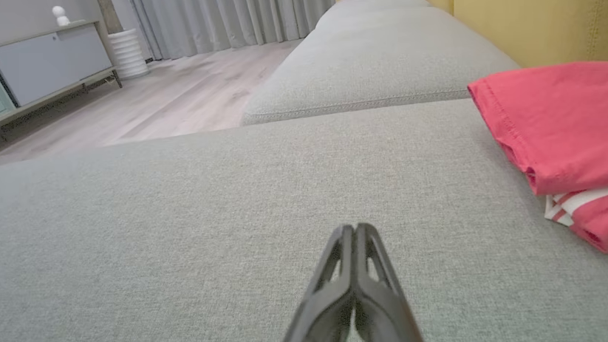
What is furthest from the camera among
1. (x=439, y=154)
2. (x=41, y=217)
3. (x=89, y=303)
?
(x=41, y=217)

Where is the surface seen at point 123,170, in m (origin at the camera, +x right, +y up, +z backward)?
(-0.191, 0.000, -0.416)

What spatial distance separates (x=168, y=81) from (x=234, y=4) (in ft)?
4.02

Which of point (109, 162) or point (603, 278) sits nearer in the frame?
point (603, 278)

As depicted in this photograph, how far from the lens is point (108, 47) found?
301.5 cm

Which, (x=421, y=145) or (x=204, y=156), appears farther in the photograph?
(x=204, y=156)

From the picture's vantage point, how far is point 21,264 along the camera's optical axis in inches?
11.64

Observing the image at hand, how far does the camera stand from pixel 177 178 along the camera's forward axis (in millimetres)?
364

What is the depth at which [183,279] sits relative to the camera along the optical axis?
0.780 ft

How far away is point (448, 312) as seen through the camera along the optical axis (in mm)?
175

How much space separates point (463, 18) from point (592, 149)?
122.4 cm

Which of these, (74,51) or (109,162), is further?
(74,51)

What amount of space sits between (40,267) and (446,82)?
588 millimetres

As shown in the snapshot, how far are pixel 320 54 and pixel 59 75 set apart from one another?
90.44 inches

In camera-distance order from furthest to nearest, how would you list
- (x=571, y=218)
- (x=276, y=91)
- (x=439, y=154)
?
(x=276, y=91) > (x=439, y=154) > (x=571, y=218)

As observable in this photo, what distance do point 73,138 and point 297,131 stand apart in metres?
2.01

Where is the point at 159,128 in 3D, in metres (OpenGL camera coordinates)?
(-0.710, 0.207, -1.930)

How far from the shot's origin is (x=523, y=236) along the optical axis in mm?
205

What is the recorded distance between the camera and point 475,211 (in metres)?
0.23

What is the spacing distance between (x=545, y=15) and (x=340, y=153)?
1.725ft

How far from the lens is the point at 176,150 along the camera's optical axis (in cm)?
44.4

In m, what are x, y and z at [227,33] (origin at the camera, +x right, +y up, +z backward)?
(-0.728, 1.333, -3.809)

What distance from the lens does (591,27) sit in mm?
498
